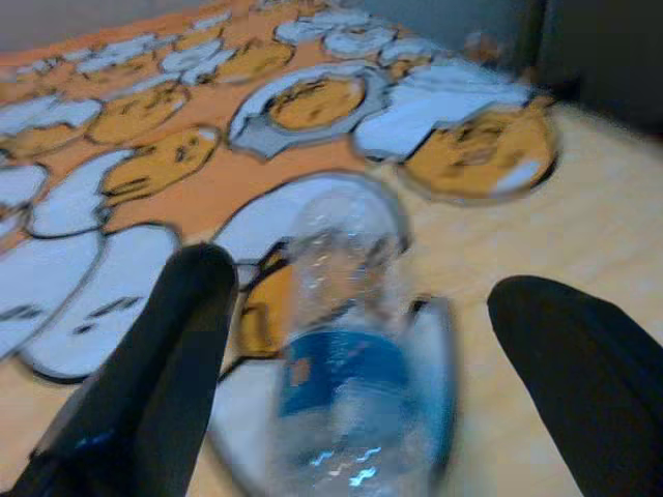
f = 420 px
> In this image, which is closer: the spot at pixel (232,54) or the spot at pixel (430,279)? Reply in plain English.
The spot at pixel (430,279), I think.
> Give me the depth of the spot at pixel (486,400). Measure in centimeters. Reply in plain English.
18.9 cm or so.
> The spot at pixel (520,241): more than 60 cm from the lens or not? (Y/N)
N
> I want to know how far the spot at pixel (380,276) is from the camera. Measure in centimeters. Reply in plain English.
Somewhere near 25.2 cm.
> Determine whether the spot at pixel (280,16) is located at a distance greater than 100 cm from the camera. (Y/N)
N
